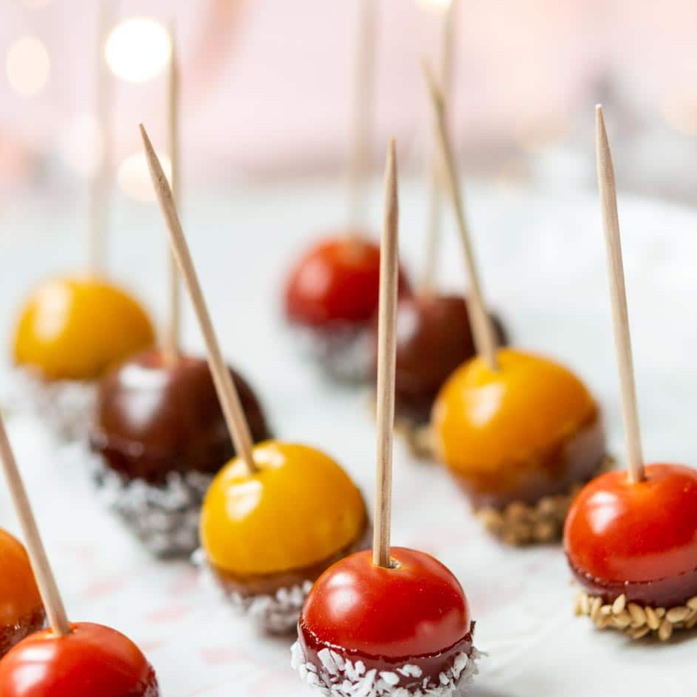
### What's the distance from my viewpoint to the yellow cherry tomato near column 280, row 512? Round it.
41cm

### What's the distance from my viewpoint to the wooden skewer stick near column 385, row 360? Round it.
38cm

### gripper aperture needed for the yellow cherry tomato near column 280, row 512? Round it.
3cm

